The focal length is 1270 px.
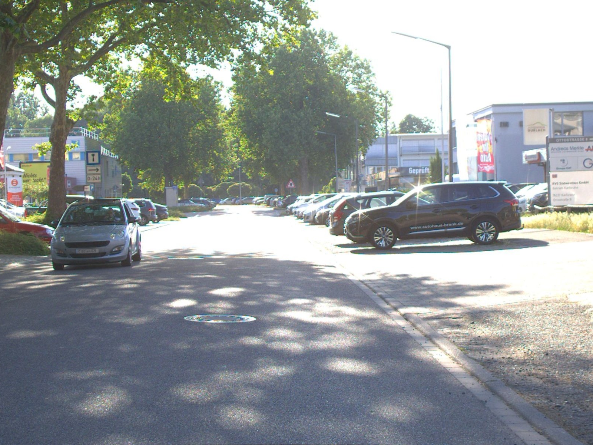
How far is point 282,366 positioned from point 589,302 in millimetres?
5864

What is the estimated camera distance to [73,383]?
34.1 ft

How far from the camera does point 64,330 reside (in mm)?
14130

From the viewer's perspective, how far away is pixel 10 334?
13887 millimetres

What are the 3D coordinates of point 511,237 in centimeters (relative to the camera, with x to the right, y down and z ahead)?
(559, 39, 3311)

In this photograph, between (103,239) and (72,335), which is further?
(103,239)

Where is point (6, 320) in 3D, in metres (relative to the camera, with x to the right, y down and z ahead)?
(-3.53, 1.19, 15.41)

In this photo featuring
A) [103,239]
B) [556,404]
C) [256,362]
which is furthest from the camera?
[103,239]

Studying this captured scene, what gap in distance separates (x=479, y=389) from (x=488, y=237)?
76.8 feet

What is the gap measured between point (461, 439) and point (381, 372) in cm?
298

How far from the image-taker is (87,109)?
170 ft

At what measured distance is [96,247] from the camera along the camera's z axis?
26956 millimetres

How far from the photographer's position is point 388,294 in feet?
63.0

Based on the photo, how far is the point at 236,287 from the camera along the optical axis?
65.9 feet

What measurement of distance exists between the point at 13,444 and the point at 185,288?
12060 millimetres

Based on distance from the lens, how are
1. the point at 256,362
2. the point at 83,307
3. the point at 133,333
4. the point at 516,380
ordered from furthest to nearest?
the point at 83,307 > the point at 133,333 > the point at 256,362 > the point at 516,380

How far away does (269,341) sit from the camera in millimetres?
13234

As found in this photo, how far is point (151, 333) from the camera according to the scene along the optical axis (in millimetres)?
13788

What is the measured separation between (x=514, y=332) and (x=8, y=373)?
18.2 feet

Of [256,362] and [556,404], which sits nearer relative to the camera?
[556,404]

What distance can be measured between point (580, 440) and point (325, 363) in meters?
3.87

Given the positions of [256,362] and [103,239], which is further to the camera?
[103,239]

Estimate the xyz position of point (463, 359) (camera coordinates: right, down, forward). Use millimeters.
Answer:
(1560, 1271, 11888)
